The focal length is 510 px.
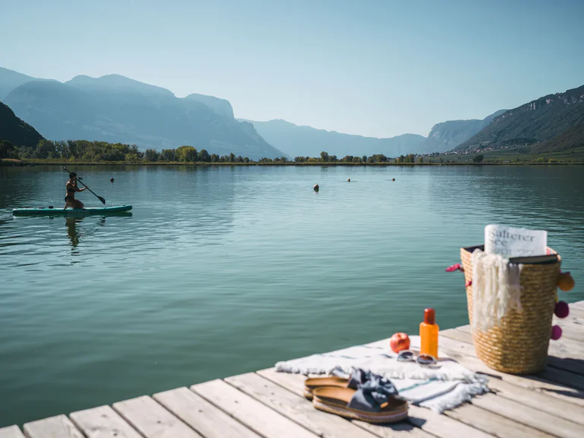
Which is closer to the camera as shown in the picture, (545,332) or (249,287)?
(545,332)

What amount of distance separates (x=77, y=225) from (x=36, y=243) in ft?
23.4

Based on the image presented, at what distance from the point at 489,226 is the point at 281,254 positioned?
13882 mm

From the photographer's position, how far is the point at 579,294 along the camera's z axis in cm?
1444

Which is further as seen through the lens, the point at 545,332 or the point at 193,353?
the point at 193,353

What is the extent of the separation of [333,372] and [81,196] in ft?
177

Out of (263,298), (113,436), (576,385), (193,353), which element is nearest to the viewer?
(113,436)

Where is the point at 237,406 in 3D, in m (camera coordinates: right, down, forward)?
(-0.57, 1.95, 5.35)

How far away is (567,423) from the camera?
16.3ft

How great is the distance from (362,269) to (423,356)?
10.7m

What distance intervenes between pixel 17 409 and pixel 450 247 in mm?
17972

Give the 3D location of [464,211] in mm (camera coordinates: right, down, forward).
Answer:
(12900, -568, 38510)

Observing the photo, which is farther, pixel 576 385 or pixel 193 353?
pixel 193 353

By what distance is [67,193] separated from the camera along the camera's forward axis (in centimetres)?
3346

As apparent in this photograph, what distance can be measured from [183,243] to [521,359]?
61.7ft

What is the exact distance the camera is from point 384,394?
16.6ft

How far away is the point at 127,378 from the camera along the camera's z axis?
28.4ft

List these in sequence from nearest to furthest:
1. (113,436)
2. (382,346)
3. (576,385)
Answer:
1. (113,436)
2. (576,385)
3. (382,346)

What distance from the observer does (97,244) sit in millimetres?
23665

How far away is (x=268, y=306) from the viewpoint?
12796 millimetres

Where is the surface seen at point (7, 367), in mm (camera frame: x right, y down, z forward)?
(-5051, 2641, 9129)

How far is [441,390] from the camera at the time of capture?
5.61 m

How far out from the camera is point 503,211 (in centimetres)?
3898
